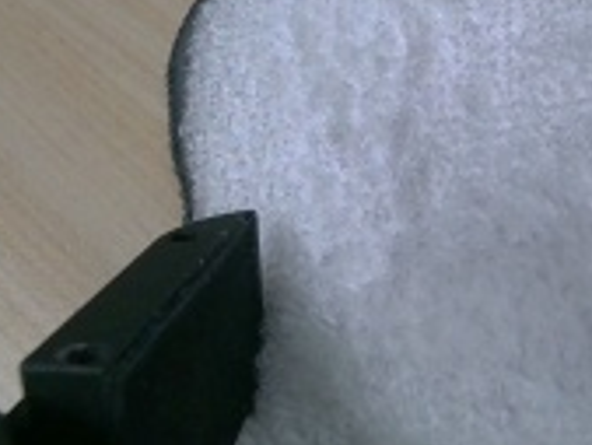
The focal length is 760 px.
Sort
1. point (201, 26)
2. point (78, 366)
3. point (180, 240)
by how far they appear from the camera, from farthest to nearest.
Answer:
point (201, 26)
point (180, 240)
point (78, 366)

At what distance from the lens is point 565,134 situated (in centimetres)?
8.9

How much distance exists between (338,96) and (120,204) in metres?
0.048

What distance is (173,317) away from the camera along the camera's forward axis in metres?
0.074

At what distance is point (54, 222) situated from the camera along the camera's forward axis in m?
0.136

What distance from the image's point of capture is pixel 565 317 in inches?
3.23

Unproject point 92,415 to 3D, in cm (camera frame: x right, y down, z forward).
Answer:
(-1.5, 1.5, 6.5)

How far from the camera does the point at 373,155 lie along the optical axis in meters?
0.099

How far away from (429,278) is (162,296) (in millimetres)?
31

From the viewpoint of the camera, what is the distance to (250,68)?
11.1 centimetres

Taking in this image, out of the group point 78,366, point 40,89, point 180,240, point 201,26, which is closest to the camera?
point 78,366

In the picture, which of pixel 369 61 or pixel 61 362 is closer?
pixel 61 362

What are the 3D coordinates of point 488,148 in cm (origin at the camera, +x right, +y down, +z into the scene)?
(2.4, -0.9, 9.3)

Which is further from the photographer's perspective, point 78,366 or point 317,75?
point 317,75

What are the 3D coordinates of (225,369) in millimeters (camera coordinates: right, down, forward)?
(-7, 16, 86)

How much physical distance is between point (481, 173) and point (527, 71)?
0.015m

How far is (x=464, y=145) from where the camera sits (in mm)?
95

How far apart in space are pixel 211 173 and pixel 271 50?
0.020 m

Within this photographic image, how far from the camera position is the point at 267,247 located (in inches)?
3.96

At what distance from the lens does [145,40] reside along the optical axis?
0.478 feet

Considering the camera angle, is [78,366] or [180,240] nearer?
[78,366]

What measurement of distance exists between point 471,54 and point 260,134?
30mm

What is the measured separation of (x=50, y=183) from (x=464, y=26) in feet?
0.250
